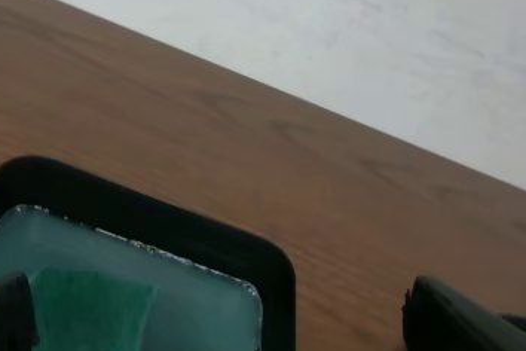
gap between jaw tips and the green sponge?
~167 millimeters.

